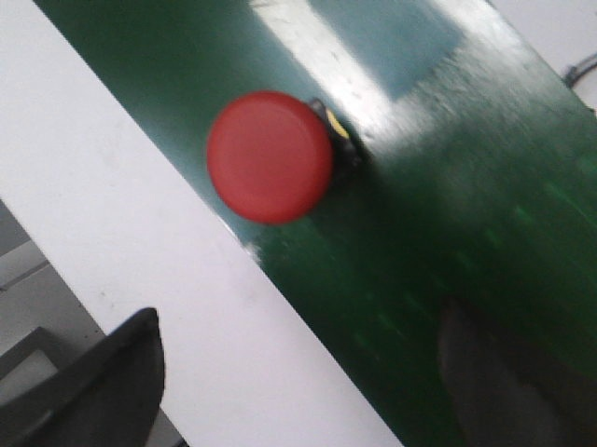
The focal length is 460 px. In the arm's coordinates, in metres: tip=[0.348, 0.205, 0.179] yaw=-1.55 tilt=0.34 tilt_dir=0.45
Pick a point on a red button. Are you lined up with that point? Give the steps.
Red button: at (268, 142)
Going straight down, the gripper lands at: (335, 270)
Offset right in the image ≈ -0.010 m
Offset up in the image ≈ 0.051 m
Image right, in the arm's axes = (cos(yaw), sin(yaw)) = (cos(-1.55), sin(-1.55)) = (0.021, -1.000)
Image up, in the arm's axes = (-sin(yaw), cos(yaw)) = (1.000, 0.021)
Move = offset right × image right + offset up × image up = -0.010 × (0.021, -1.000) + 0.051 × (1.000, 0.021) = (0.051, 0.011) m
Goal = tip + move = (0.348, 0.205) + (0.051, 0.011) = (0.399, 0.216) m
Distance to move = √(0.051² + 0.011²) = 0.052 m
Lined up (within 0.02 m)? 0.052 ≥ 0.02, so no
